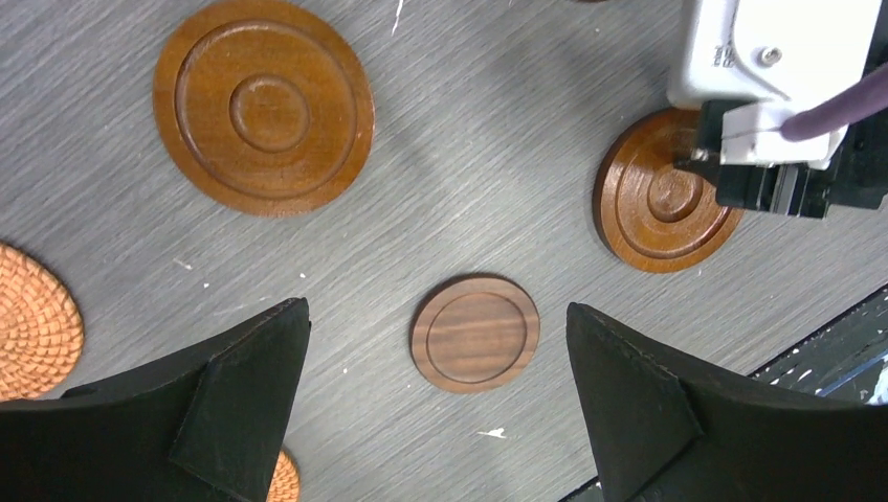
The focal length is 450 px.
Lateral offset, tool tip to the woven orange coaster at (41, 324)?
225mm left, more or less.
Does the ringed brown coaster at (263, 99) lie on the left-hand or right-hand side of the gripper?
Left for the ringed brown coaster at (263, 99).
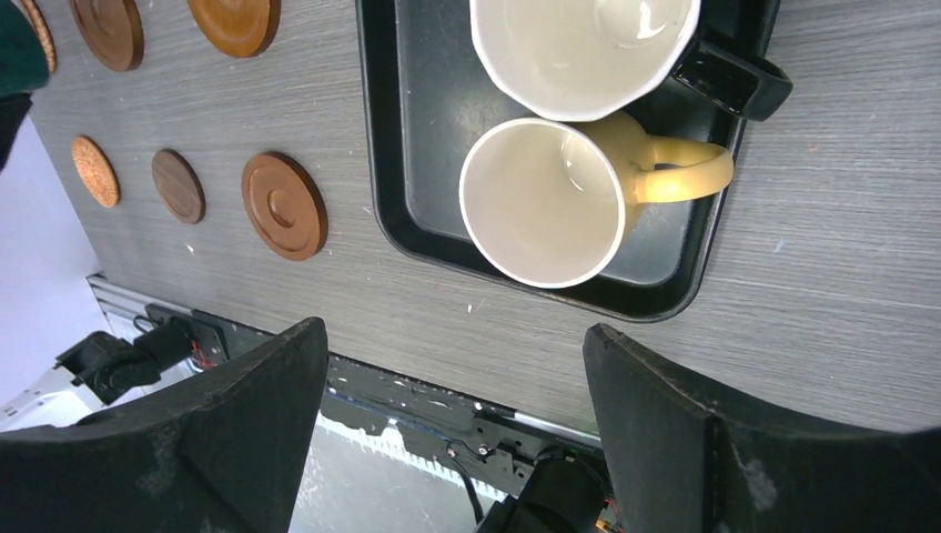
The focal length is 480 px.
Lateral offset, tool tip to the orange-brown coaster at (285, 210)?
173mm left, more or less.
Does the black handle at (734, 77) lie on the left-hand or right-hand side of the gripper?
Right for the black handle at (734, 77).
